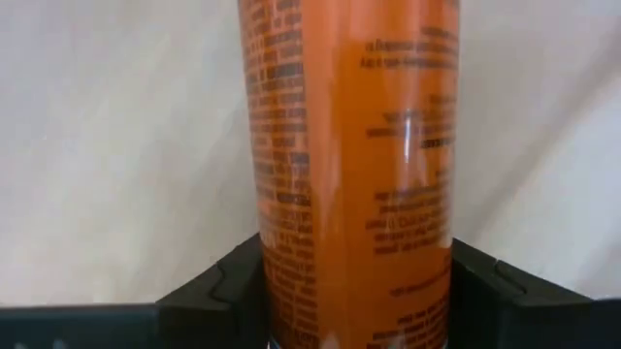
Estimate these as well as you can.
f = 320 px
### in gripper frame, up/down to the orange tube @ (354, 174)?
3.5cm up

